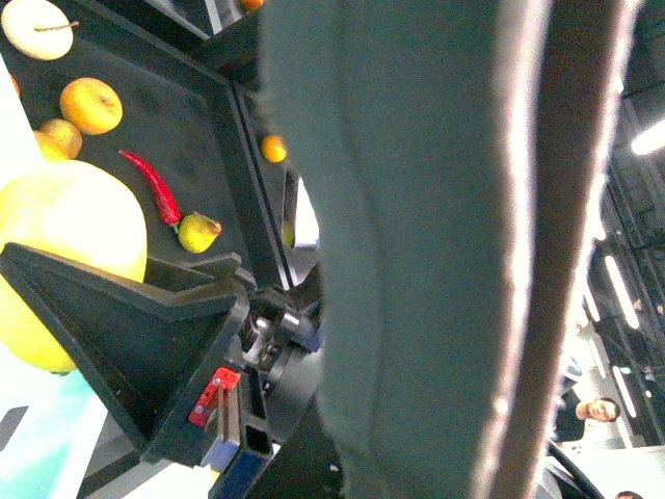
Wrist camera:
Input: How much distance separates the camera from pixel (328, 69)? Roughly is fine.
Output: 78 millimeters
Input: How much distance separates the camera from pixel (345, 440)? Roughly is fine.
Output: 116 millimeters
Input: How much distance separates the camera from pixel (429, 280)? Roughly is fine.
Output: 87 millimeters
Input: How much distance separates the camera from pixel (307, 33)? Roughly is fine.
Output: 79 millimeters
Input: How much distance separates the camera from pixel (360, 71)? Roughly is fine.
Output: 75 millimeters
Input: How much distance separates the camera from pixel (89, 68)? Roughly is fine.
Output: 711 millimeters
